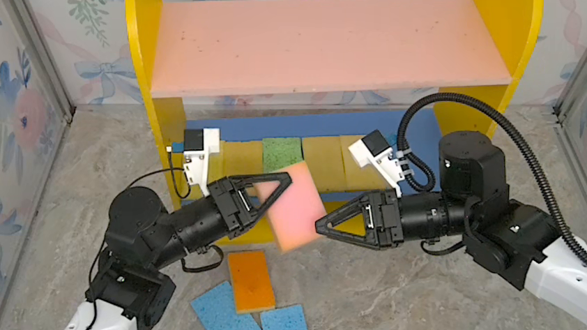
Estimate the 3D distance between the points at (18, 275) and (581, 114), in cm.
127.1
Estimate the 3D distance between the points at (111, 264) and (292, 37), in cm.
39.9
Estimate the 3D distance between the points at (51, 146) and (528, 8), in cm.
103.1
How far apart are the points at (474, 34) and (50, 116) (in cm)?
94.3
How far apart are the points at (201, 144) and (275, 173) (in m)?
0.10
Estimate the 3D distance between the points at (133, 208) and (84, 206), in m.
0.56
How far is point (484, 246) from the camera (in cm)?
56.3
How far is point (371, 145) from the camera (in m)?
0.66
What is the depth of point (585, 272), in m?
0.51
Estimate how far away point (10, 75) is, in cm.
104.3
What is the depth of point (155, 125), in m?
0.73
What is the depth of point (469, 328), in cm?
90.1
